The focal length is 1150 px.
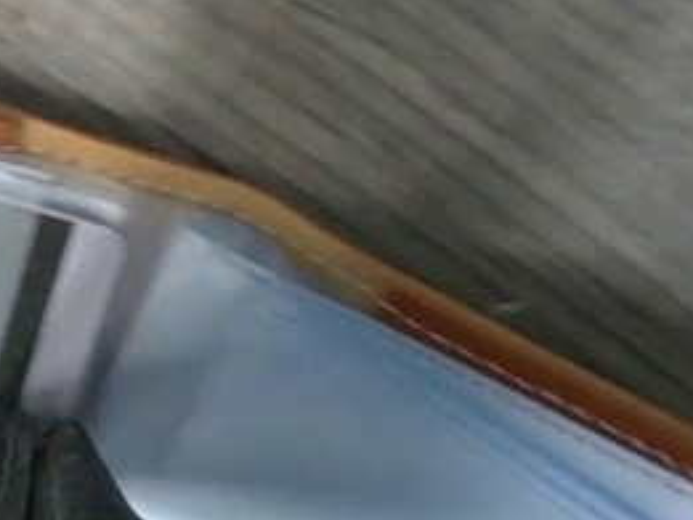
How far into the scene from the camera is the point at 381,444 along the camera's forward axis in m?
0.13

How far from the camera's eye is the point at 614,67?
11.6 centimetres

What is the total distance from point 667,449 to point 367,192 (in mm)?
40

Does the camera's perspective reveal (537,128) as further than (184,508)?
No

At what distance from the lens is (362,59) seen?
0.12 m

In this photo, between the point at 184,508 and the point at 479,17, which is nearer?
the point at 479,17

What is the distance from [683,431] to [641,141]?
0.03 meters

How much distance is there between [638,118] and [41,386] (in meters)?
0.07

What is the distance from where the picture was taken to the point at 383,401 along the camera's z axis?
0.13 metres

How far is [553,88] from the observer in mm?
118

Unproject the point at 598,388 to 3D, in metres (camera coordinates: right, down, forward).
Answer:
(0.025, 0.013, 0.127)

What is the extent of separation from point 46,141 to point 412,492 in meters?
0.06

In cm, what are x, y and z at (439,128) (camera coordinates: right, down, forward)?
(0.8, -1.3, 12.1)

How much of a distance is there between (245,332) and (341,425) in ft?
0.05

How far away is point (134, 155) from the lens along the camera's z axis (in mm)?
122

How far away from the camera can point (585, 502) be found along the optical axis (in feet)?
0.42

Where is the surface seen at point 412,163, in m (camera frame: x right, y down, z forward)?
(0.006, -0.010, 0.123)

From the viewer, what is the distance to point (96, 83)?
0.12 metres

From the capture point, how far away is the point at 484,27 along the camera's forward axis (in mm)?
115
